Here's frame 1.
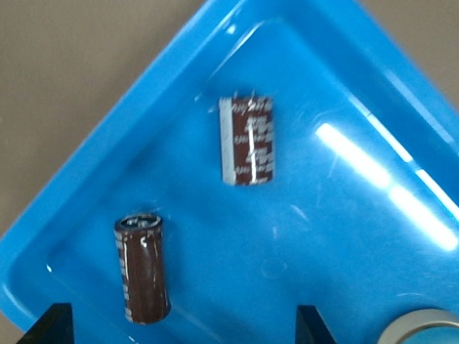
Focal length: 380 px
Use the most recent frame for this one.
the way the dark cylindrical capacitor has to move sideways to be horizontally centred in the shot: right.
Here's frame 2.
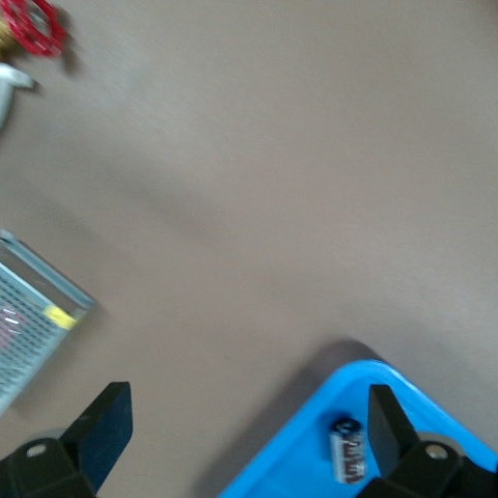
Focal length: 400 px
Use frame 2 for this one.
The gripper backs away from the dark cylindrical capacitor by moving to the left.
